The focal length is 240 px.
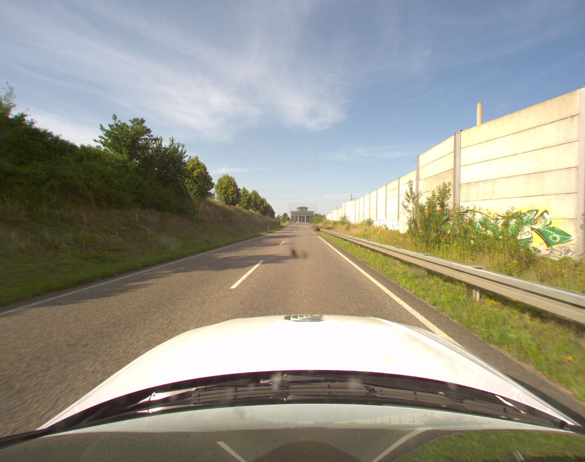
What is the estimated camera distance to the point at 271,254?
39.9ft

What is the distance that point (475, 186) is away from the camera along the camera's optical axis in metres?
12.6

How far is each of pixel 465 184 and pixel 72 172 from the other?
68.3ft

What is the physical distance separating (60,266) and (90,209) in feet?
22.1

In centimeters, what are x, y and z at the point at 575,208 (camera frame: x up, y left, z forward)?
(89, -1108, 905)

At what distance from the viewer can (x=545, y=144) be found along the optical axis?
987 centimetres

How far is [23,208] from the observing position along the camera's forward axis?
412 inches

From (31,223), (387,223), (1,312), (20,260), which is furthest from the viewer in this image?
(387,223)

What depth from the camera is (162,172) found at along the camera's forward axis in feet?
72.8

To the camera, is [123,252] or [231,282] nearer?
[231,282]

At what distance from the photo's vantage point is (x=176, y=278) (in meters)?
6.96

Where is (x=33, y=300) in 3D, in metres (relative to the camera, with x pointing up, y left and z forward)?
(-1.40, 5.27, 5.15)

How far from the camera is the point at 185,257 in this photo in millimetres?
11641

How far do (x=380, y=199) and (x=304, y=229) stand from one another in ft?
43.6

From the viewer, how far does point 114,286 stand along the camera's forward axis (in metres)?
6.24

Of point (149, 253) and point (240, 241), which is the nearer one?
point (149, 253)

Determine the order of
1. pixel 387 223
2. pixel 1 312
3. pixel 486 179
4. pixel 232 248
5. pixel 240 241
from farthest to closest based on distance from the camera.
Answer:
1. pixel 387 223
2. pixel 240 241
3. pixel 232 248
4. pixel 486 179
5. pixel 1 312

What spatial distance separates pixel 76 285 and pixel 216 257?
541cm

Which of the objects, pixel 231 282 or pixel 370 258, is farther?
pixel 370 258

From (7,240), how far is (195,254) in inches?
247

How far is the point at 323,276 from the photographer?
22.9ft

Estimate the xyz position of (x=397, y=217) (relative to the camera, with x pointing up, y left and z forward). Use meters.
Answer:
(1.66, -12.81, 28.91)

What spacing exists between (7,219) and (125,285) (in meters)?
7.72
